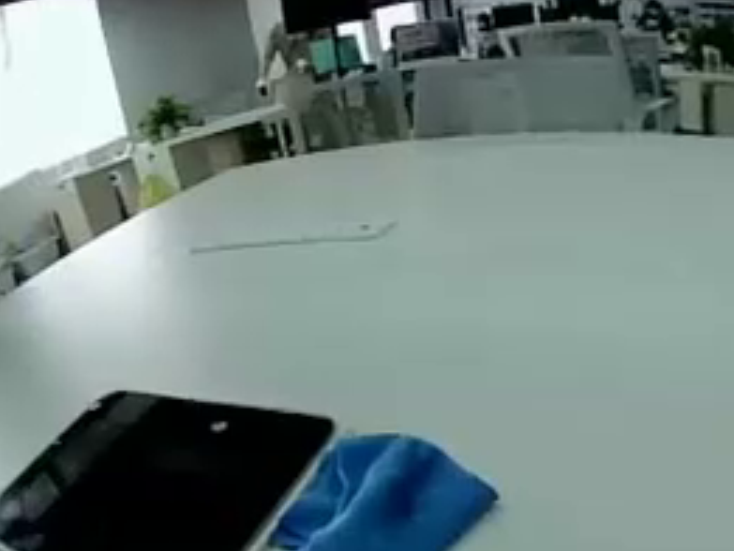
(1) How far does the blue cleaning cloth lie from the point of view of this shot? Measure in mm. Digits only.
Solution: 223
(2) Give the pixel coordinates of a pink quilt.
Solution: Pink quilt not found.
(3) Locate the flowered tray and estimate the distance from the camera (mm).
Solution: Flowered tray not visible.
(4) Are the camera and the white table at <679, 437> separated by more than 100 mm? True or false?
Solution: True.
